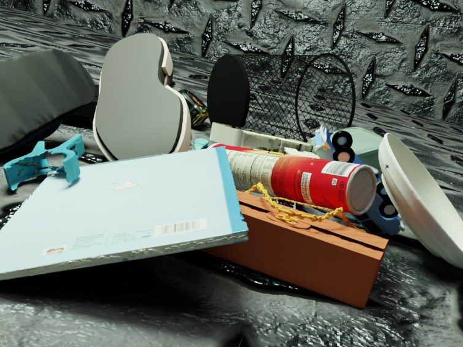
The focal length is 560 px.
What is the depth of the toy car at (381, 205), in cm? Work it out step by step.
Endpoints: (322, 124), (388, 234)
Actual size ≈ 14.8 cm
Size in pixels = √((388 - 322)² + (234 - 124)²) = 128 px
Depth = focal length × actual size / size in pixels = 560 × 14.8 / 128 = 64.8 cm
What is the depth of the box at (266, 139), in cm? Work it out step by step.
Endpoints: (210, 129), (312, 150)
Actual size ≈ 15.4 cm
Size in pixels = √((312 - 210)² + (150 - 129)²) = 104 px
Depth = focal length × actual size / size in pixels = 560 × 15.4 / 104 = 82.9 cm
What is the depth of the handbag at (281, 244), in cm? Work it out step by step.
Endpoints: (203, 249), (364, 307)
Actual size ≈ 15.7 cm
Size in pixels = √((364 - 203)² + (307 - 249)²) = 171 px
Depth = focal length × actual size / size in pixels = 560 × 15.7 / 171 = 51.4 cm
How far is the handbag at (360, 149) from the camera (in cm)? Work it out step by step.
Endpoints: (308, 139), (378, 163)
Actual size ≈ 11.6 cm
Size in pixels = √((378 - 308)² + (163 - 139)²) = 74 px
Depth = focal length × actual size / size in pixels = 560 × 11.6 / 74 = 87.8 cm
